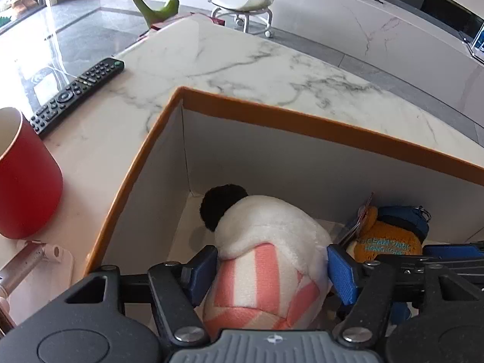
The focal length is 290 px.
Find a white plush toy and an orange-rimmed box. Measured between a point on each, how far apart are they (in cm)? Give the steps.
White plush toy: pixel (269, 230), depth ≈ 13.3 cm
Orange-rimmed box: pixel (334, 132), depth ≈ 17.0 cm
Difference across the image ≈ 6.6 cm
Depth difference = 17.0 - 13.3 = 3.7 cm
Distance = √(difference across the image² + depth difference²) = √(6.6² + 3.7²) = 7.6 cm
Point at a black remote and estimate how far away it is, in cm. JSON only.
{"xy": [77, 94], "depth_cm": 28.4}
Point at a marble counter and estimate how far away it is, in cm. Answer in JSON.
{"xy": [258, 69], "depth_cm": 38.7}
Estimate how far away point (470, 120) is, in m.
1.237
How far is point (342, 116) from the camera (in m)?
0.355
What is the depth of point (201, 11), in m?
1.361
